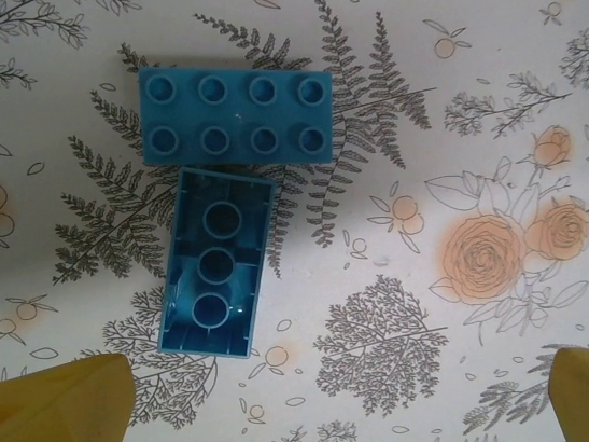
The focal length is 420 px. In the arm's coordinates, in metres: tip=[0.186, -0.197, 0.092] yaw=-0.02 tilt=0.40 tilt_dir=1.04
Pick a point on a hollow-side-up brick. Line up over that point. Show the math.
Hollow-side-up brick: at (216, 264)
Going straight down, the gripper lands at: (300, 280)
Gap right in the picture ≈ -0.030 m
Gap up in the picture ≈ 0.013 m
Picture right, in the arm's axes = (cos(yaw), sin(yaw)) = (cos(-0.02), sin(-0.02)) = (1.000, -0.020)
Picture up, in the arm's axes = (-sin(yaw), cos(yaw)) = (0.020, 1.000)
Move = gap right × picture right + gap up × picture up = -0.030 × (1.000, -0.020) + 0.013 × (0.020, 1.000) = (-0.030, 0.014) m
New position = tip + move = (0.186, -0.197) + (-0.030, 0.014) = (0.156, -0.183) m
Distance to move = √((-0.030)² + 0.014²) = 0.033 m
Already lined up (within 0.02 m)? 0.033 ≥ 0.02, so no
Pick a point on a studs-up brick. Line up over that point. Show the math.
Studs-up brick: at (235, 115)
Going straight down, the gripper lands at: (300, 280)
Gap right in the picture ≈ -0.022 m
Gap up in the picture ≈ 0.063 m
Picture right, in the arm's axes = (cos(yaw), sin(yaw)) = (cos(-0.02), sin(-0.02)) = (1.000, -0.020)
Picture up, in the arm's axes = (-sin(yaw), cos(yaw)) = (0.020, 1.000)
Move = gap right × picture right + gap up × picture up = -0.022 × (1.000, -0.020) + 0.063 × (0.020, 1.000) = (-0.021, 0.063) m
New position = tip + move = (0.186, -0.197) + (-0.021, 0.063) = (0.165, -0.134) m
Distance to move = √((-0.021)² + 0.063²) = 0.066 m
Already lined up (within 0.02 m)? 0.066 ≥ 0.02, so no
